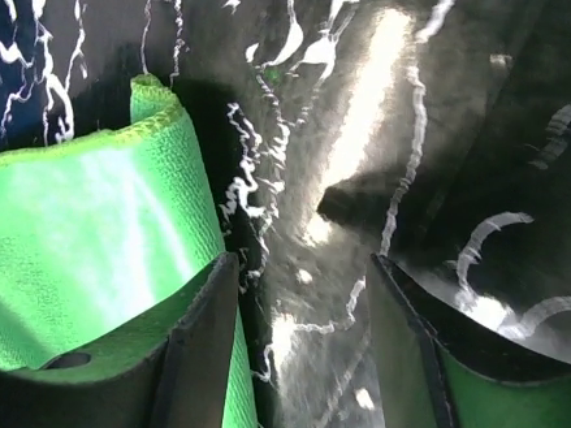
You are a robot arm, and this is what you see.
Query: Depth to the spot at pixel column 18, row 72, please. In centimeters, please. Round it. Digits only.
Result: 22
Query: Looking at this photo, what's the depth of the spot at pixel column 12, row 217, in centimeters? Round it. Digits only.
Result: 23
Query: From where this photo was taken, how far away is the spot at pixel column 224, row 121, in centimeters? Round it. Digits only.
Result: 17
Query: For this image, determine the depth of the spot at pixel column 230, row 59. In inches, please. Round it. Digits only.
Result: 6
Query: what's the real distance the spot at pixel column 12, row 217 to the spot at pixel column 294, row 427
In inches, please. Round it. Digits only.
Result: 6
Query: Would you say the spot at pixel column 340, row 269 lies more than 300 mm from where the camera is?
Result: no
